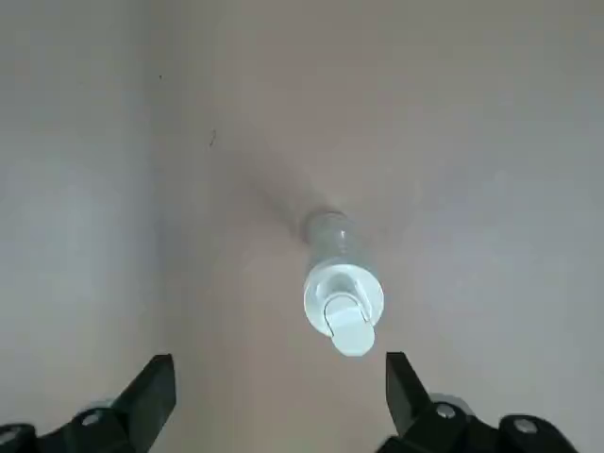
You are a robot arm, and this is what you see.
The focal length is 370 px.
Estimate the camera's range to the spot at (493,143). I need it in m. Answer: 0.46 m
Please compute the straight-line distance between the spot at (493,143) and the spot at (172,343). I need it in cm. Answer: 52 cm
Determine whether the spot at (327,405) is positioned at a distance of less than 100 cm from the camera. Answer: yes
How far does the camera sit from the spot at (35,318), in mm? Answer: 531 mm
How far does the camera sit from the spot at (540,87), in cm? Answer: 44 cm
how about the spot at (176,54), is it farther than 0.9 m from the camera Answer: no
